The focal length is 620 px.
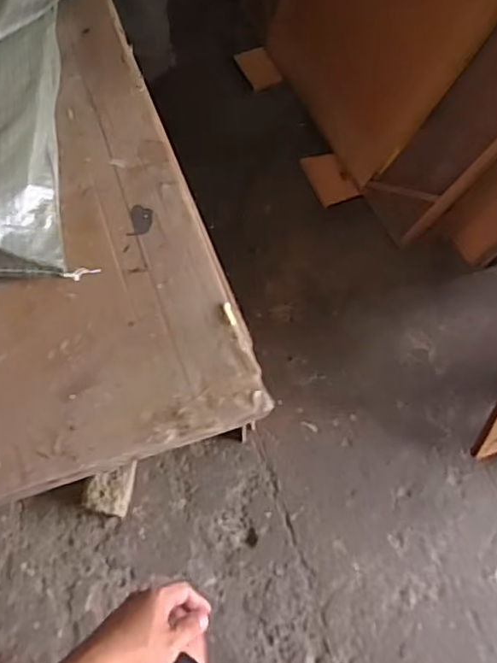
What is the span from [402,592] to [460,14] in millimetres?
1253

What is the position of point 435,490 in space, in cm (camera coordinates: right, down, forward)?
(41.4, 35.0, 156.3)

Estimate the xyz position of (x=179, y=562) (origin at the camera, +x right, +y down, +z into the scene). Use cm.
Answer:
(-15.9, 48.6, 140.9)

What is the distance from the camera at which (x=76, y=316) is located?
2.488ft

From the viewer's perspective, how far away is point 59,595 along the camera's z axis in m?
1.350

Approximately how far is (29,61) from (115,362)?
445 mm

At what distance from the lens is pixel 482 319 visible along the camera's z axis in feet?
5.581

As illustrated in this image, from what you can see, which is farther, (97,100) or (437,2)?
(437,2)

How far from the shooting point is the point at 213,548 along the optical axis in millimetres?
1434

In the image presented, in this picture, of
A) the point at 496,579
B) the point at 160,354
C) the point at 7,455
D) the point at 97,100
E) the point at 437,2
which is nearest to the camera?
the point at 7,455

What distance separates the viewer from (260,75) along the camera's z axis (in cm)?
187.0

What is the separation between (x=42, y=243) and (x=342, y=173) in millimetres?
1213

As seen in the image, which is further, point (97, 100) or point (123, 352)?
point (97, 100)

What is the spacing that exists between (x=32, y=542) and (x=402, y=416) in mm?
906

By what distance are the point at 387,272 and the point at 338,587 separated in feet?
2.530

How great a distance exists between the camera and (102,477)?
1.367 metres

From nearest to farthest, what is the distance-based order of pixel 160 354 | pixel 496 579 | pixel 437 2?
pixel 160 354, pixel 437 2, pixel 496 579

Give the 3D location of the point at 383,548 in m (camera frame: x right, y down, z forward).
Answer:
(0.283, 0.461, 1.498)

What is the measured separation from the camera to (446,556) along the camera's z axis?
1519 mm

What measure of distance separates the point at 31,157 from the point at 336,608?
3.730ft

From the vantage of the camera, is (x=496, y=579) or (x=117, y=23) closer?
(x=117, y=23)

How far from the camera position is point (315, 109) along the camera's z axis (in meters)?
1.796

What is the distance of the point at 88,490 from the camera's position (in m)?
1.370
